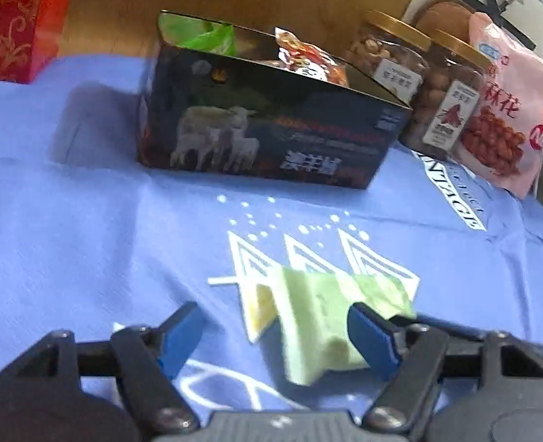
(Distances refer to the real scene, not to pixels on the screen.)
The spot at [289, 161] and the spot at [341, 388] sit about 15.9cm from each other.
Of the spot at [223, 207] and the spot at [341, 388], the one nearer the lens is the spot at [341, 388].
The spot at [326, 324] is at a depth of 15.7cm.
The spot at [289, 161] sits 25.5cm from the camera.
